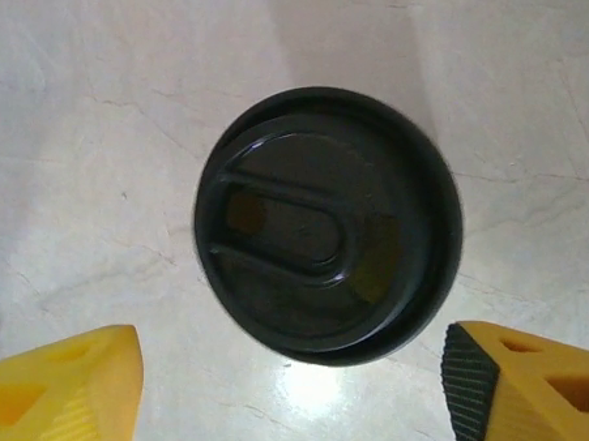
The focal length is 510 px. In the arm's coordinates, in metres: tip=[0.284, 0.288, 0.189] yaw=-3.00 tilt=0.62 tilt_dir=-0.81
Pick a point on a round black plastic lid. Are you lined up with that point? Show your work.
Round black plastic lid: pixel (331, 221)
Where the gripper would land if lowered vertically: (368, 289)
Offset right in the image ≈ -0.010 m
Offset up in the image ≈ 0.019 m
Image right, in the arm's axes = (cos(yaw), sin(yaw)) = (cos(-3.00), sin(-3.00)) = (-0.990, -0.141)
Image up, in the arm's axes = (-sin(yaw), cos(yaw)) = (0.141, -0.990)
Move = offset right × image right + offset up × image up = -0.010 × (-0.990, -0.141) + 0.019 × (0.141, -0.990) = (0.013, -0.017) m
Goal = tip + move = (0.284, 0.288) + (0.013, -0.017) = (0.297, 0.271) m
Distance to move = √(0.013² + (-0.017)²) = 0.021 m
Lined up (within 0.02 m)? 0.021 ≥ 0.02, so no
